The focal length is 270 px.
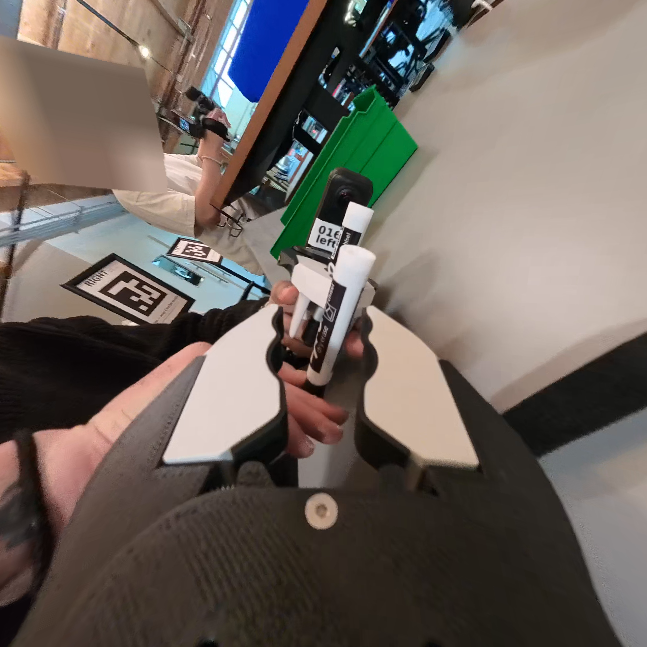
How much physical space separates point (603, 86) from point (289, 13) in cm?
70.2

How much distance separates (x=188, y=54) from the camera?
184.74 inches

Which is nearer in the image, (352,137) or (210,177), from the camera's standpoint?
(352,137)

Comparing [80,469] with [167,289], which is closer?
[80,469]

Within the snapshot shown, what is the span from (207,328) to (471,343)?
15.41 inches

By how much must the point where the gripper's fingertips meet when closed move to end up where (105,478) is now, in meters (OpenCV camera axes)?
(-0.047, 0.040, -0.087)

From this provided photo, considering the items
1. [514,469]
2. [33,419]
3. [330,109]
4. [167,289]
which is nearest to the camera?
[514,469]

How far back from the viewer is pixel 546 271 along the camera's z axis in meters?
0.154

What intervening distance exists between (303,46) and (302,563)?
863mm

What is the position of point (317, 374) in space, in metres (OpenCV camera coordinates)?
(-0.004, 0.033, 0.179)

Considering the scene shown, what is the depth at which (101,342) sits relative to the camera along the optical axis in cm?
35.2

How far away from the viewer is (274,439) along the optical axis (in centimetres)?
7.2

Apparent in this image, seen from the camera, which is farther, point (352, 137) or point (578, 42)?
point (352, 137)

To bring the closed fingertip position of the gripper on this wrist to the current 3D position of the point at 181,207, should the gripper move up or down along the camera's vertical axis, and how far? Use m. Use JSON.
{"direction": "up", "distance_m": 0.389}

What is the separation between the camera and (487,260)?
7.65 inches

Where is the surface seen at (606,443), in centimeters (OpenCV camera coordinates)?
(10.7, 4.5, 10.2)

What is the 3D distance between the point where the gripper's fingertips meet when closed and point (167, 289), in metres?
1.050

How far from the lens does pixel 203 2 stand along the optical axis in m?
4.324

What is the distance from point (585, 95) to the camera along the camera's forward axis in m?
0.191

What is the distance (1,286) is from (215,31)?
5.180 meters

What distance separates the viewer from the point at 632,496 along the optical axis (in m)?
0.092

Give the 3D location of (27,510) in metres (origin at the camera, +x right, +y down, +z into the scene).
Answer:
(-0.113, 0.072, 0.104)

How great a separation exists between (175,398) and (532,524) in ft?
0.290

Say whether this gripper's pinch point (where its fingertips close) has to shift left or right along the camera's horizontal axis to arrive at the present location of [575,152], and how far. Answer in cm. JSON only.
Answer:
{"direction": "right", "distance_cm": 16.4}

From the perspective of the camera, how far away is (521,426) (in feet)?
0.365

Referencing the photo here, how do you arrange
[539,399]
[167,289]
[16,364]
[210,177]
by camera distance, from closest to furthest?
[539,399] < [16,364] < [210,177] < [167,289]

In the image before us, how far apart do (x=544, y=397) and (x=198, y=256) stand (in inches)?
71.85
